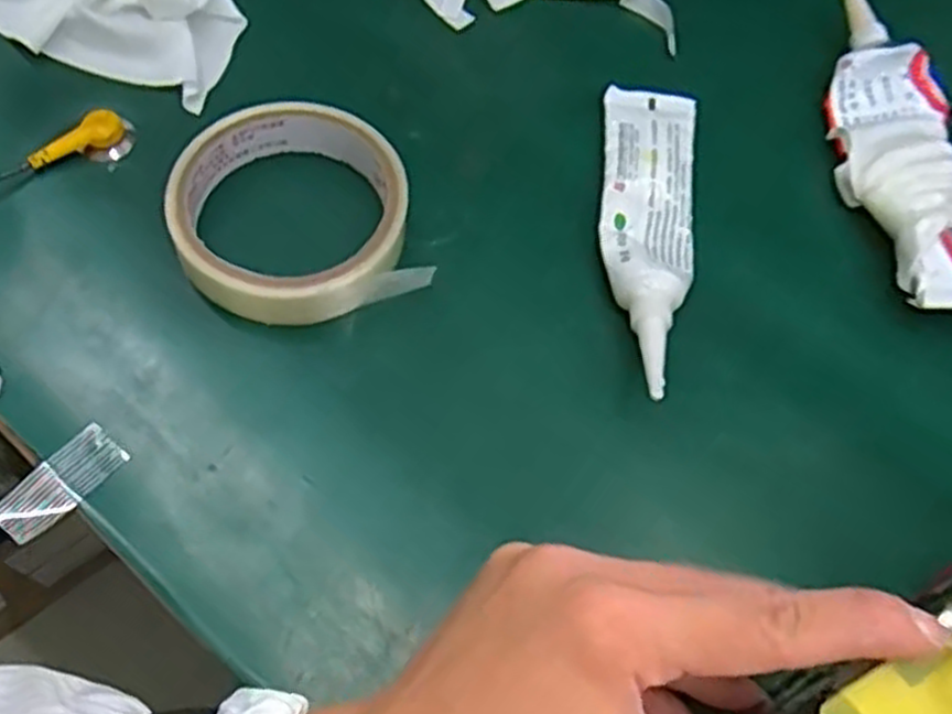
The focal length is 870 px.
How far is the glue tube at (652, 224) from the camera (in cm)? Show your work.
Edge pixels: (658, 93), (652, 400)
Real span ≈ 12.1 cm
Apparent span = √((658 − 652)² + (400 − 93)²) = 307 px
Depth = focal length × real span / apparent span = 870 × 12.1 / 307 = 34.3 cm
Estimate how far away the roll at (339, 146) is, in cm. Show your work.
Edge pixels: (163, 214), (408, 214)
Real span ≈ 9.6 cm
Apparent span = 408 − 163 = 245 px
Depth = focal length × real span / apparent span = 870 × 9.6 / 245 = 34.1 cm
